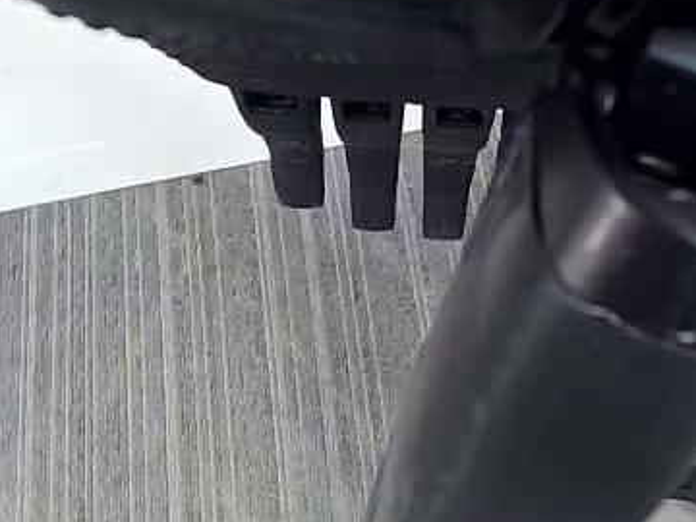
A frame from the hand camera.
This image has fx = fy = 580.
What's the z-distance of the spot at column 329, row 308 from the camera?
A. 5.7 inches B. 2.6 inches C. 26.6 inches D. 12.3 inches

C

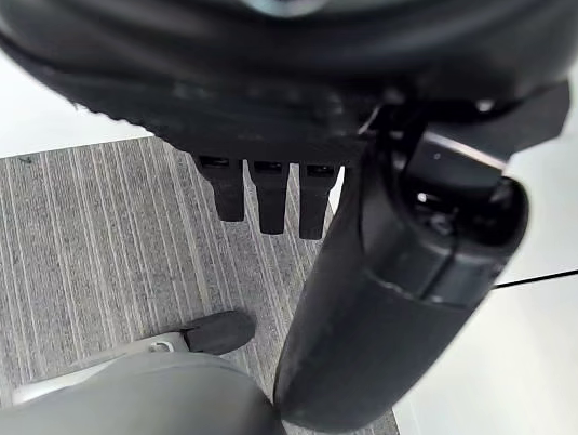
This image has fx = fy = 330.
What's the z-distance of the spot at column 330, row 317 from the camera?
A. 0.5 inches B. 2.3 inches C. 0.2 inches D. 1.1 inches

B

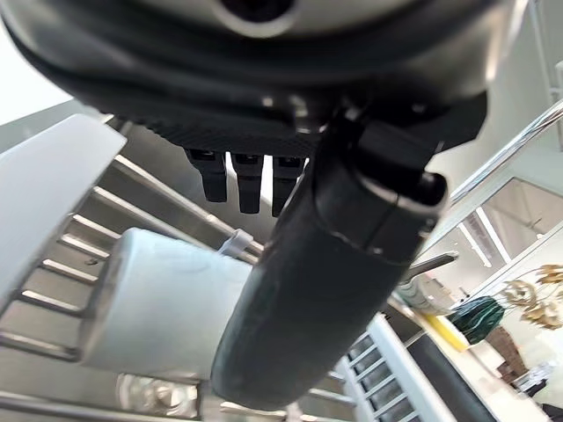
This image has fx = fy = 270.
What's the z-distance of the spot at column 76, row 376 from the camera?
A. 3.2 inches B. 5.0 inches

B

